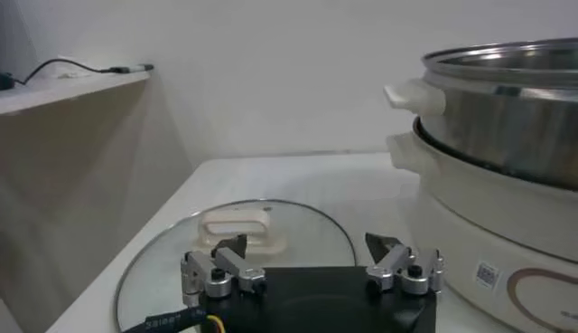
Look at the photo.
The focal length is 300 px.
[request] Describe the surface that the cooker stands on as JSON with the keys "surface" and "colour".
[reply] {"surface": "countertop", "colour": "white"}
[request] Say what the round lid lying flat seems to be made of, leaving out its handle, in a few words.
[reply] Clear glass
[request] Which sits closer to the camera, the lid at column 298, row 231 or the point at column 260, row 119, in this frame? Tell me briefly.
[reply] The lid at column 298, row 231.
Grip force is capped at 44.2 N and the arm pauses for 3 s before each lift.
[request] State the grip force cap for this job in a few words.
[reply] 44.2 N
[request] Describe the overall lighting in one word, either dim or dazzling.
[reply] Dim
